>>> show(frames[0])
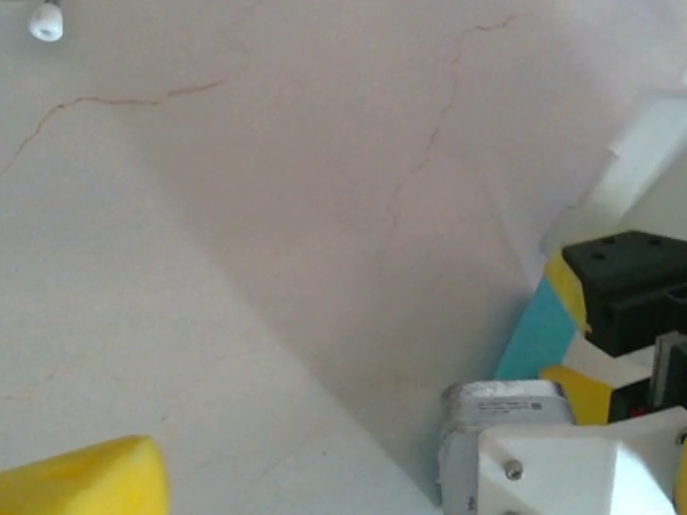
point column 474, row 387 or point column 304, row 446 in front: point column 474, row 387
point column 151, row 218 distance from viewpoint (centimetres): 26.5
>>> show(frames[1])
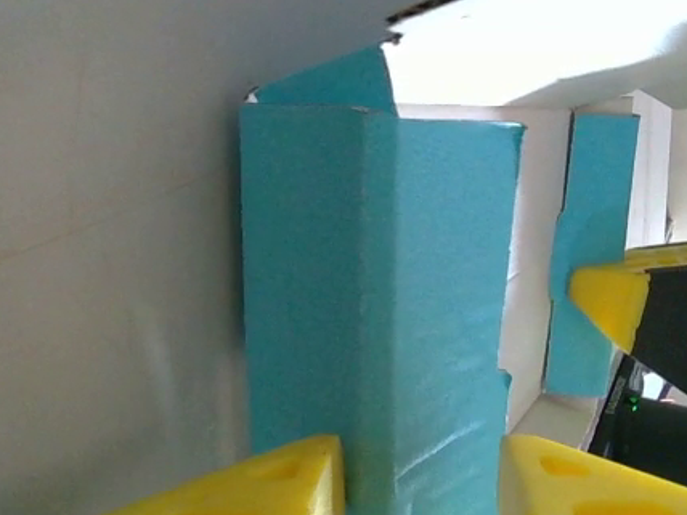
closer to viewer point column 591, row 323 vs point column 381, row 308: point column 381, row 308
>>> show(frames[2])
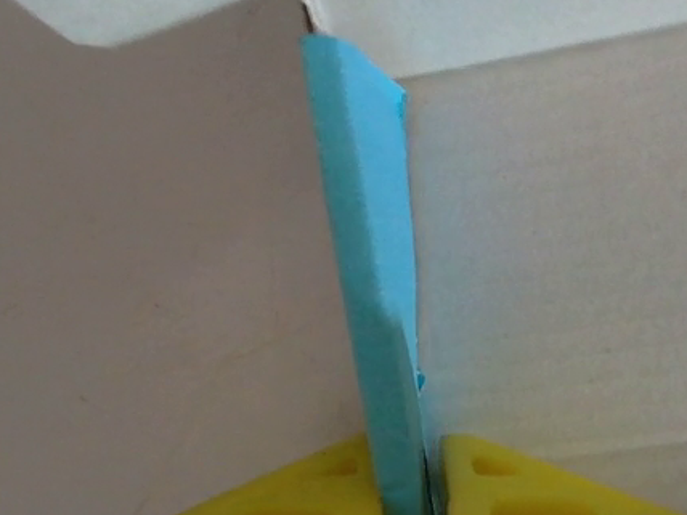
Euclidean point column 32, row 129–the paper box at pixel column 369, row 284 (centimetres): 7.7
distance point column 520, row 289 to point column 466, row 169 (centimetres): 2.1
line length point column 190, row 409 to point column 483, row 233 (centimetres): 5.6
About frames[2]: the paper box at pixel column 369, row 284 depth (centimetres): 7.5
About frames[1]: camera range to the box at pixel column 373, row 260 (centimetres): 8.6
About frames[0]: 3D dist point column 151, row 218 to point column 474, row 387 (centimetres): 14.7
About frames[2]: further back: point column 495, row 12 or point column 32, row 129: point column 32, row 129
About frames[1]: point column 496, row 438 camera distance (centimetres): 11.2
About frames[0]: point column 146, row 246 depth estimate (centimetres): 26.1
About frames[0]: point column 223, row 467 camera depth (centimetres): 25.3
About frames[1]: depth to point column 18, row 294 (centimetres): 8.1
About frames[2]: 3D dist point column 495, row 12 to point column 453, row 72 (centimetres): 1.2
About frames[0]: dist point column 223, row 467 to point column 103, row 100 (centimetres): 15.6
